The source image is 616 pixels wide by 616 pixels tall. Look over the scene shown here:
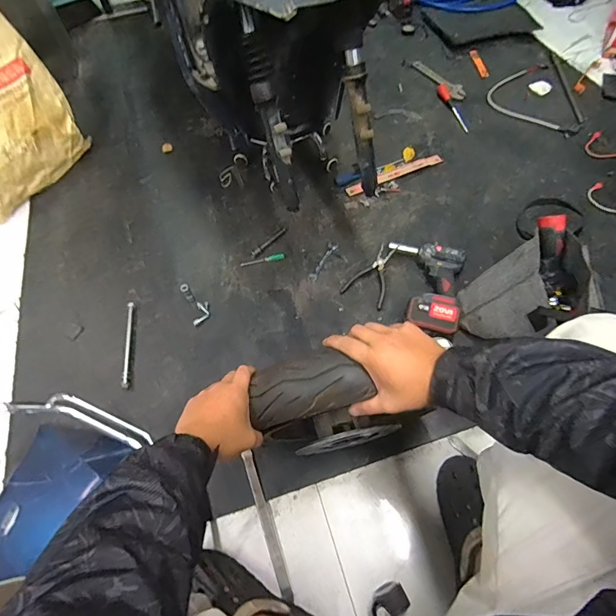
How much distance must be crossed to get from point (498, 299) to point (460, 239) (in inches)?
12.53

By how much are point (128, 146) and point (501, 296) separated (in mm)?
1288

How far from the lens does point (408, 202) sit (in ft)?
3.81

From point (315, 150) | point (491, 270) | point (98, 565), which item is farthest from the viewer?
point (315, 150)

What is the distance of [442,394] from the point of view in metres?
0.44

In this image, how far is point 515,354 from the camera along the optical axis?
401mm

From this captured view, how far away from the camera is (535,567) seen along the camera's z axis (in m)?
0.41

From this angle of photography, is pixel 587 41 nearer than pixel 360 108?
No

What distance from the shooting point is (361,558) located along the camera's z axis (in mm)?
722

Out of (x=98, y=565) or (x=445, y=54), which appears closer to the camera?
(x=98, y=565)

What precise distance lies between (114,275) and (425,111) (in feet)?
3.71

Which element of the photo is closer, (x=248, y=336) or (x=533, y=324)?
(x=533, y=324)

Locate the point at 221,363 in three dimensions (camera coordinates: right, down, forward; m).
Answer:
(-0.208, 0.133, 0.947)

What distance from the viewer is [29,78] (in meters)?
1.20

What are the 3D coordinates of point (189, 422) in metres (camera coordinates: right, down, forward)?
(-0.143, 0.139, 0.476)

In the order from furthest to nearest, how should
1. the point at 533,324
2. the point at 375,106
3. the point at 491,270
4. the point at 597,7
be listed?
the point at 597,7, the point at 375,106, the point at 491,270, the point at 533,324

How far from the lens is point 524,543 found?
1.383ft

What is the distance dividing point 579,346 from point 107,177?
137.4 centimetres

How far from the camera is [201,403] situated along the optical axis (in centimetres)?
49.8

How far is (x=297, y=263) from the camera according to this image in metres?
1.07

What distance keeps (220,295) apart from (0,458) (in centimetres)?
59.9

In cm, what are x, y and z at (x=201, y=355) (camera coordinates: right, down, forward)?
(-25.9, 11.6, 95.9)

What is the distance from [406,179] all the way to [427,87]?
458 mm
